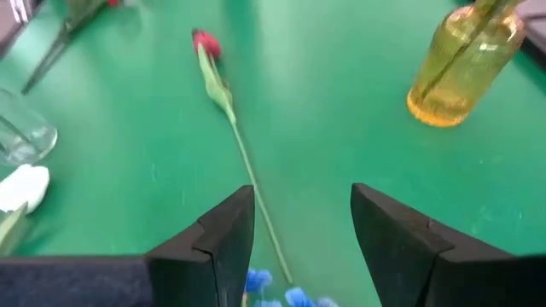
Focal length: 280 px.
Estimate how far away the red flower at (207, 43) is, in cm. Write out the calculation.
Physical size ≈ 3.4 cm
Opposite edges: (192, 40), (219, 46)
Size in pixels = √((219 − 192)² + (46 − 40)²) = 28 px
Distance = focal length × physical size ÷ size in pixels = 280 × 3.4 ÷ 28 = 34.0 cm
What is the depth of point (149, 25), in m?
0.45
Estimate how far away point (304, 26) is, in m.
0.42
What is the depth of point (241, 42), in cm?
40.5
